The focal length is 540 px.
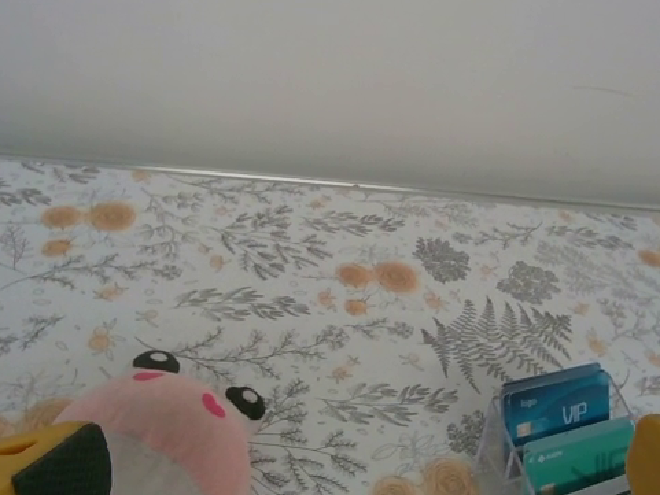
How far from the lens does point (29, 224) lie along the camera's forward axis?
47.0cm

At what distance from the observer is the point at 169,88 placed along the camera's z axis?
0.555 metres

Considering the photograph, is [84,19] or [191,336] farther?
[84,19]

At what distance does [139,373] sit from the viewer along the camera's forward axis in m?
0.302

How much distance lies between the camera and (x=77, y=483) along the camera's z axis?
3.45 inches

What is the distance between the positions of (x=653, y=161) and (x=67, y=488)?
0.770 metres

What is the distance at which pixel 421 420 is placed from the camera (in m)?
0.397

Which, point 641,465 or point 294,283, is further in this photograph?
point 294,283

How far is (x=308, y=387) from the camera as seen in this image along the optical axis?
0.401 m

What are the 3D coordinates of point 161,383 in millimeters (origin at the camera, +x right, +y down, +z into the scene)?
(-89, 72, 289)

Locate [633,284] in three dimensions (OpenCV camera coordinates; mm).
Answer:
(323, 39, 557)

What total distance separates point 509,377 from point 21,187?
0.463 m

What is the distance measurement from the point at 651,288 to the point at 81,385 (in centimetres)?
54.6

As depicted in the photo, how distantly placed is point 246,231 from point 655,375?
39.5 centimetres

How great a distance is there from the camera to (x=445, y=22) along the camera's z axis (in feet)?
1.739

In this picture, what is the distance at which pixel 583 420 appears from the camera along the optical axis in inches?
14.16

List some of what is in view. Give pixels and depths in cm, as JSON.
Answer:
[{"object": "pink round plush toy", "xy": [155, 464], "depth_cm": 26.2}]

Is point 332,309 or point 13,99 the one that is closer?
point 332,309
